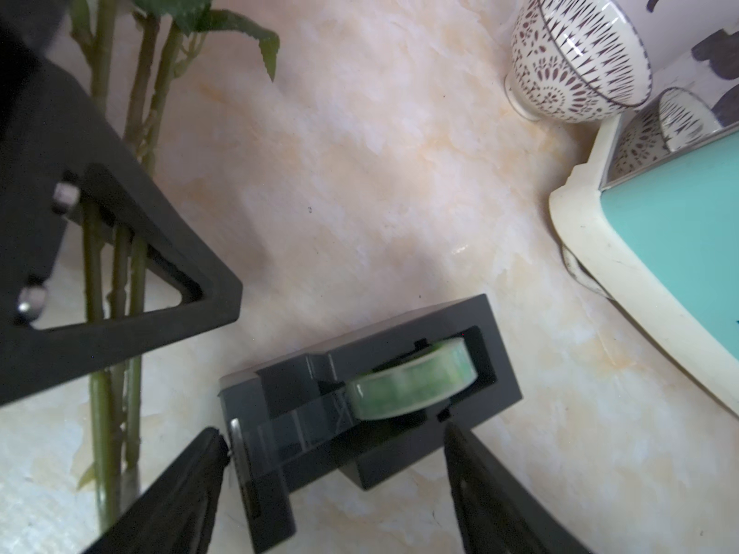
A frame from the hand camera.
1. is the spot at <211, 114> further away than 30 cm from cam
no
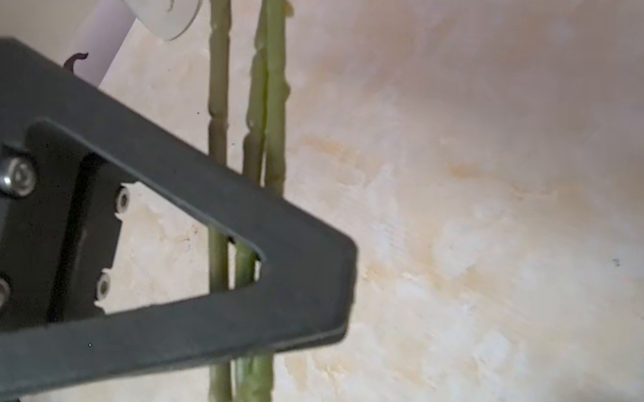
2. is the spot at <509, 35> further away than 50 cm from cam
no
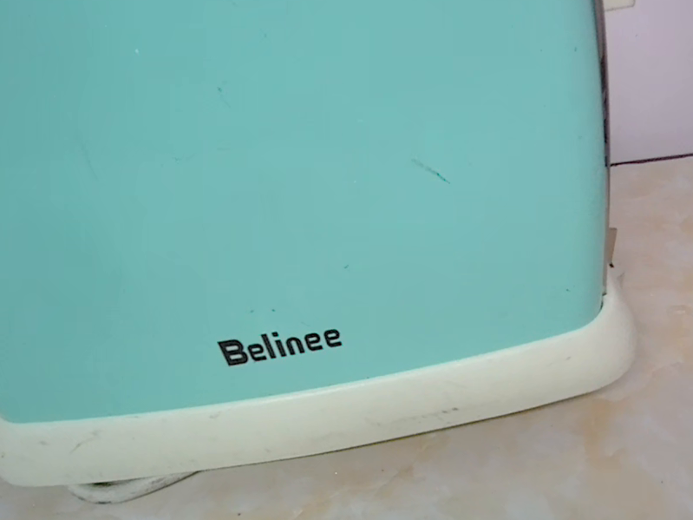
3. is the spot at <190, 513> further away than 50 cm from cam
no
